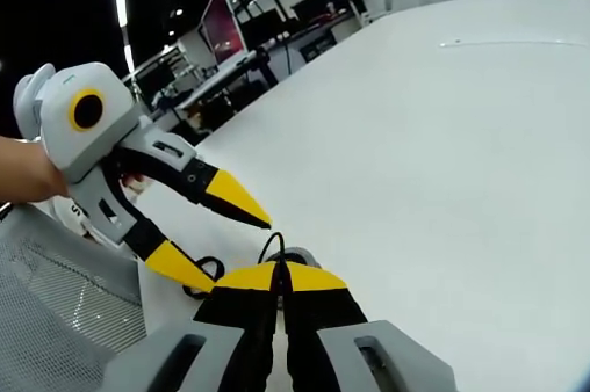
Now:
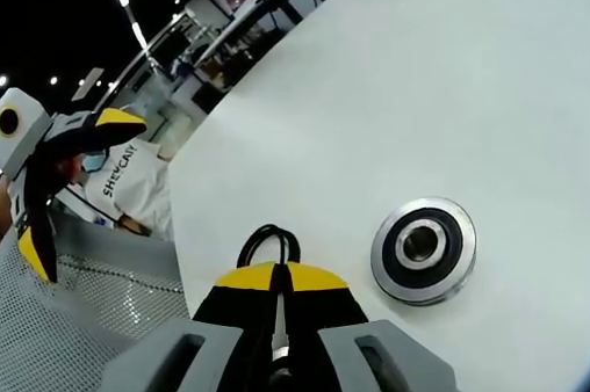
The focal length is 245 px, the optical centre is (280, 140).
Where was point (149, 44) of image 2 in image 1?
[136, 70]
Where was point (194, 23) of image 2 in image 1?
[183, 58]
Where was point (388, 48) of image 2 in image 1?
[323, 131]
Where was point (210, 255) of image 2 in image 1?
hidden
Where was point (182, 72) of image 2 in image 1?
[163, 105]
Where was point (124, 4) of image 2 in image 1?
[122, 24]
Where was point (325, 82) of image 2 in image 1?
[270, 153]
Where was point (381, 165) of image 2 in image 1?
[285, 222]
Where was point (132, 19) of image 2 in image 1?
[126, 41]
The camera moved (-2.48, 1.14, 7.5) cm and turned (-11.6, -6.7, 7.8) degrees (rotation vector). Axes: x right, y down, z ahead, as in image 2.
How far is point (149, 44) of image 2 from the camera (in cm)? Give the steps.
Same point in image 1: (136, 70)
Lens distortion: too large to triangulate
Estimated depth ≈ 407.3 cm
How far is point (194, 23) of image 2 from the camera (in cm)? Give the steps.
Same point in image 1: (183, 58)
Lens distortion: too large to triangulate
Estimated depth ≈ 418.4 cm
